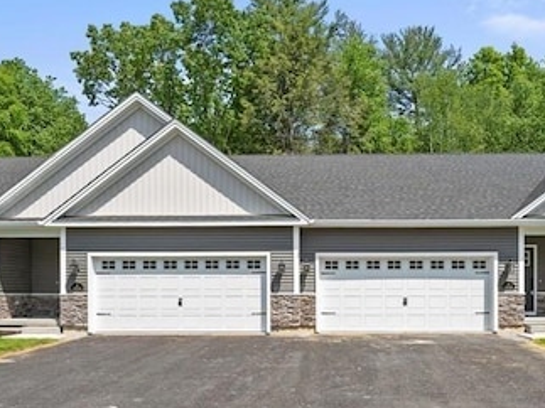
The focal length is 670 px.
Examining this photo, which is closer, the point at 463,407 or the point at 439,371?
the point at 463,407

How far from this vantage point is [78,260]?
1822 centimetres

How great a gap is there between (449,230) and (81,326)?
33.7ft

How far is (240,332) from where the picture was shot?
17.5 m

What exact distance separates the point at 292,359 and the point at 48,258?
10.5m

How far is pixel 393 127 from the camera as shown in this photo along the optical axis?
4220 centimetres

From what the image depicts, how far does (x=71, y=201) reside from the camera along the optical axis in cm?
1818

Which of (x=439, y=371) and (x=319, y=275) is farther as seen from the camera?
(x=319, y=275)

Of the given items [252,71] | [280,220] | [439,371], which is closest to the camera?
[439,371]

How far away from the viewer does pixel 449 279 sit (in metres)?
18.0

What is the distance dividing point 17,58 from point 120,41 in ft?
38.3

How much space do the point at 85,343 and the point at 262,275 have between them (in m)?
4.85

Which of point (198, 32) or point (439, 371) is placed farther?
point (198, 32)

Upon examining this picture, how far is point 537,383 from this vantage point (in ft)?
32.4

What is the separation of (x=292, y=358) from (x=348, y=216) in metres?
6.20

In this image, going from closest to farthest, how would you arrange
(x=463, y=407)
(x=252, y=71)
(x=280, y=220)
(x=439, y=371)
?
(x=463, y=407)
(x=439, y=371)
(x=280, y=220)
(x=252, y=71)

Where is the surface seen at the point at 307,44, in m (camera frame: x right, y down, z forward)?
(2.09, -9.08, 39.11)

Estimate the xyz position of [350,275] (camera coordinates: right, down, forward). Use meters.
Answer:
(2.15, 1.99, 18.22)

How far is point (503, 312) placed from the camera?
17.5 m

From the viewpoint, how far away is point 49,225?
1804 centimetres

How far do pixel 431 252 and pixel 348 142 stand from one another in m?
21.7

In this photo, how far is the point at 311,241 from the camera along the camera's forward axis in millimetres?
18274

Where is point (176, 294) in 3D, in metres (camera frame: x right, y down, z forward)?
(-2.59, 2.46, 18.06)
